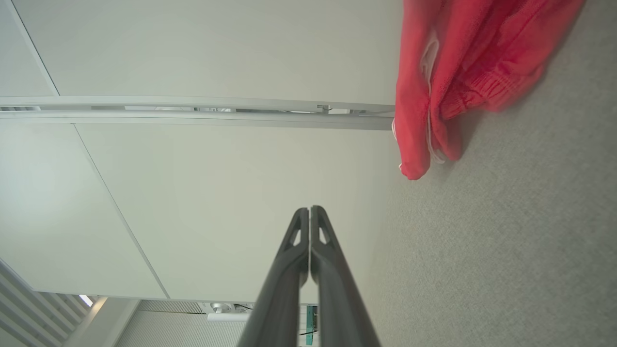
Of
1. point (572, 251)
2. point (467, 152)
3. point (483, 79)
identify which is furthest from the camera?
point (467, 152)

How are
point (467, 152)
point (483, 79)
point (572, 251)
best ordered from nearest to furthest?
1. point (572, 251)
2. point (483, 79)
3. point (467, 152)

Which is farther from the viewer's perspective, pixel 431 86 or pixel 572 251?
pixel 431 86

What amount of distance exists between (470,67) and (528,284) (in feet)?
0.493

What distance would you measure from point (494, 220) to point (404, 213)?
0.640 ft

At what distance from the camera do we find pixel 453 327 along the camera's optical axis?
22.8cm

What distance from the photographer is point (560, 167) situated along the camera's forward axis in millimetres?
130

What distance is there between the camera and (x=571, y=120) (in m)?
0.124

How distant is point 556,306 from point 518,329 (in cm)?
3.8

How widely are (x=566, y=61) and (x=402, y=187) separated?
10.98 inches

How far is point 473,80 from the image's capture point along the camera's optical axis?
165 millimetres

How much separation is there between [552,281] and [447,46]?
16.1 centimetres

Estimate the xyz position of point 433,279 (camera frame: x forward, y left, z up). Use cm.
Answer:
(27.0, -14.2, -12.1)

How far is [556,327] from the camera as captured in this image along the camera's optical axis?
0.422 ft

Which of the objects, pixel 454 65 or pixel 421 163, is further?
pixel 421 163

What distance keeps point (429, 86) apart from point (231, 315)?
165.1cm

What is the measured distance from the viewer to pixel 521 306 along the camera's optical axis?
6.01 inches

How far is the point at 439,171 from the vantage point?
0.265m

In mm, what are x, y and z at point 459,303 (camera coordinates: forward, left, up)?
(220, -141, -122)

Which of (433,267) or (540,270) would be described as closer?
(540,270)

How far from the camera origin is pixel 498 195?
0.176m

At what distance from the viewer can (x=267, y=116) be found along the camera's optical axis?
57.0 centimetres

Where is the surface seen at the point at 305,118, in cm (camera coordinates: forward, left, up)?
(58.0, 0.7, 13.4)
